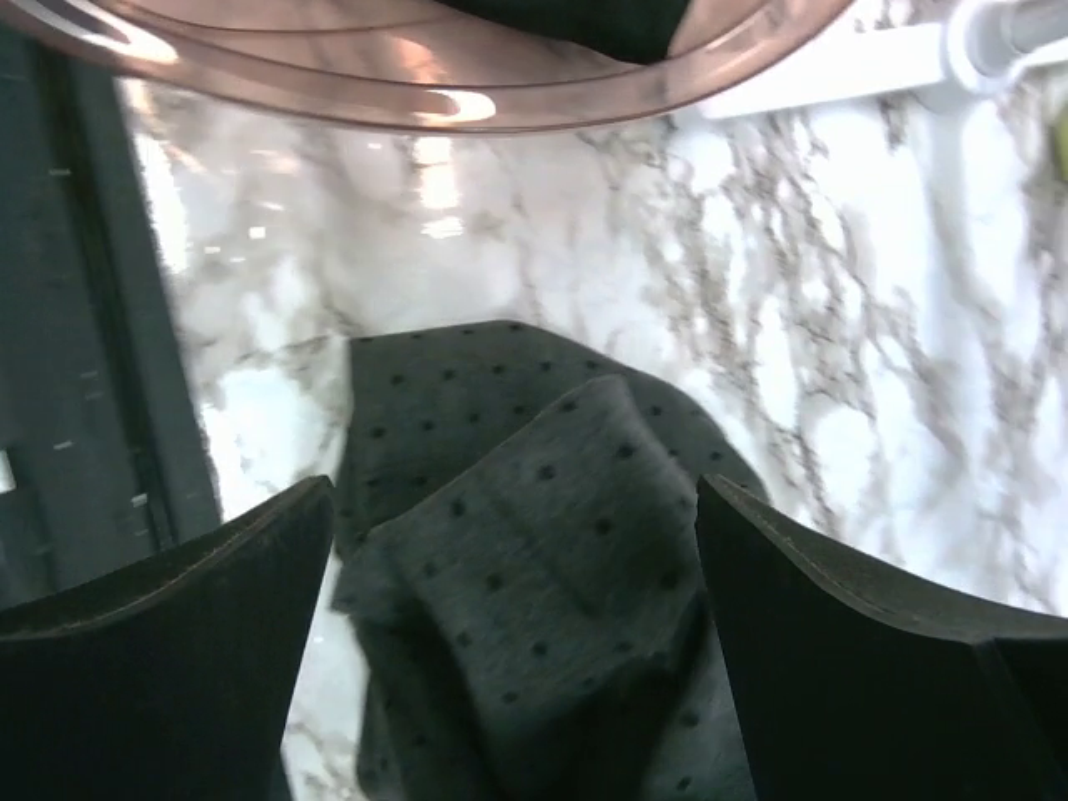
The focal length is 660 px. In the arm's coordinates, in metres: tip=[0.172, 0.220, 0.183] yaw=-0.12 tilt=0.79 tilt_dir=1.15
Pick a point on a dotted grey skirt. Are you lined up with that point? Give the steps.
Dotted grey skirt: pixel (534, 568)
Where the gripper would land if lowered vertically: (489, 468)
Offset right in the picture ≈ 0.010 m
Offset up in the picture ≈ -0.025 m
Picture right, in the arm's axes = (cos(yaw), sin(yaw)) = (cos(-0.12), sin(-0.12)) = (0.993, -0.120)
Picture up, in the arm's axes = (-sin(yaw), cos(yaw)) = (0.120, 0.993)
Move = offset right · picture right + offset up · picture up = 0.010 · (0.993, -0.120) + (-0.025) · (0.120, 0.993) = (0.007, -0.026) m
Goal = tip + move = (0.172, 0.220) + (0.007, -0.026) = (0.179, 0.194) m
Distance to move = √(0.007² + (-0.026)²) = 0.027 m
Lined up (within 0.02 m)? 0.027 ≥ 0.02, so no
